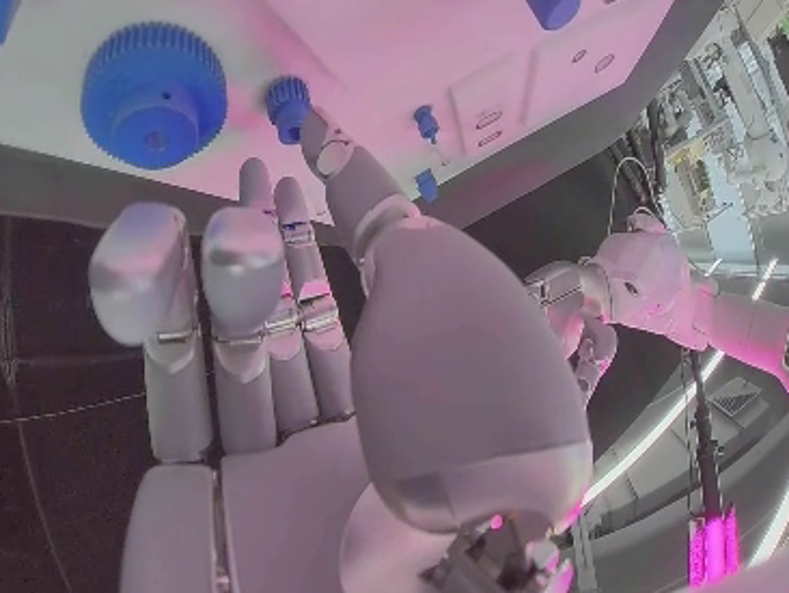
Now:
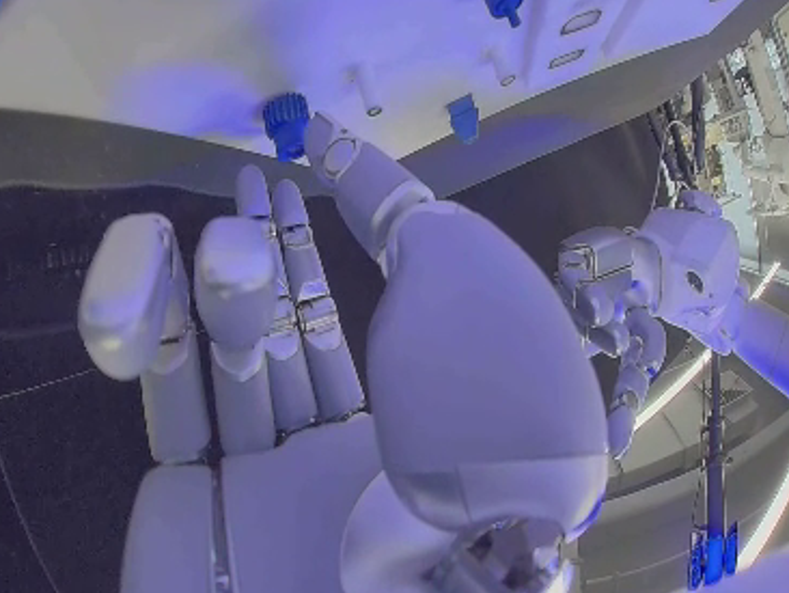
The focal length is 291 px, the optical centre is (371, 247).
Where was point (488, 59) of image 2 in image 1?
[432, 149]
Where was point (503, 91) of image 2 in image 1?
[448, 167]
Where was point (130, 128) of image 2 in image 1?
[221, 200]
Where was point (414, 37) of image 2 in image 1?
[382, 149]
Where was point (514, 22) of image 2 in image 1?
[430, 141]
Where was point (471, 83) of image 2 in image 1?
[425, 164]
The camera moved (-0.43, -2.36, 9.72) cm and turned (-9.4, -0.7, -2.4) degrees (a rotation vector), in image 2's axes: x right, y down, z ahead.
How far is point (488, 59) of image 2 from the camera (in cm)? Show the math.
In image 1: (432, 149)
Lens distortion: too large to triangulate
Depth by eye ≈ 14.8 cm
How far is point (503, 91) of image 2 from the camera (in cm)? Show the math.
In image 1: (448, 167)
Lens distortion: too large to triangulate
Depth by eye ≈ 19.8 cm
